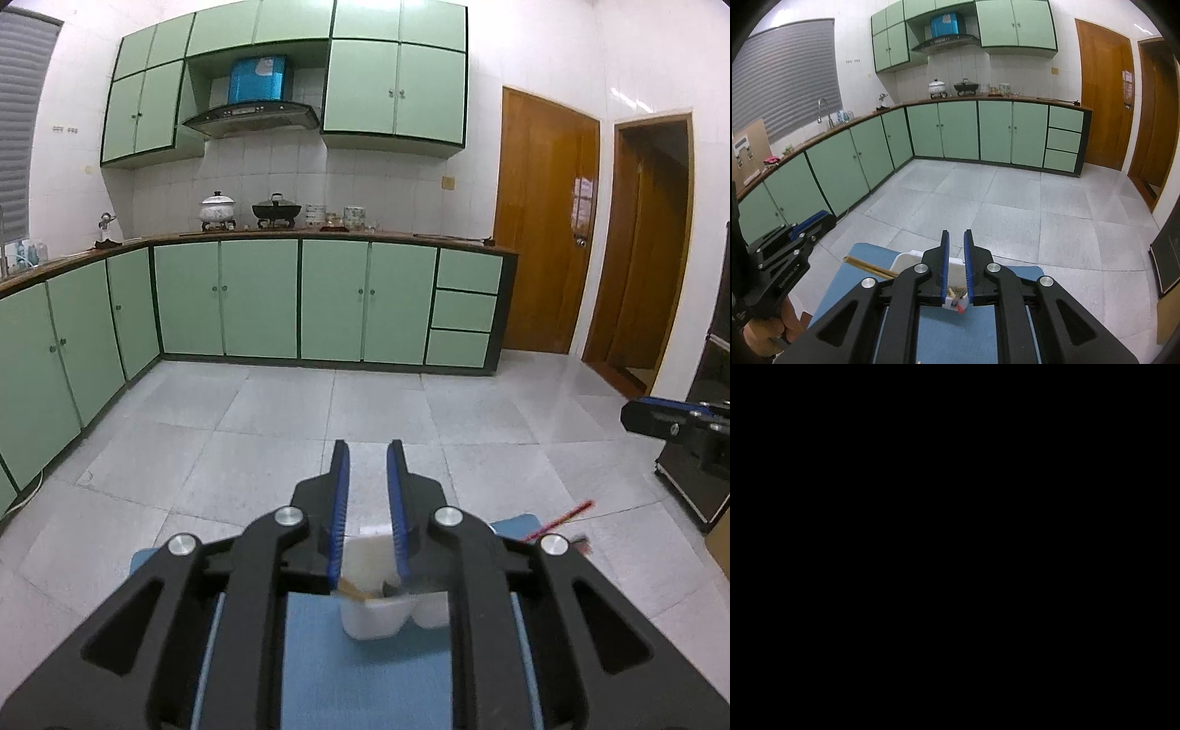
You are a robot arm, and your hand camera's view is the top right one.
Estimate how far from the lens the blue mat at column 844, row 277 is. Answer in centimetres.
38.5 centimetres.
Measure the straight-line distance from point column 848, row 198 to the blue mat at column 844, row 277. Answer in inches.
50.1 inches.
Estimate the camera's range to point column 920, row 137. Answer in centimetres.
214.3 centimetres.
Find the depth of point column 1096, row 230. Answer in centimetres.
99.2 centimetres.
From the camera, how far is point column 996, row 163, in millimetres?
1947 millimetres.
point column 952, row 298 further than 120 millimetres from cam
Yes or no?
Yes.
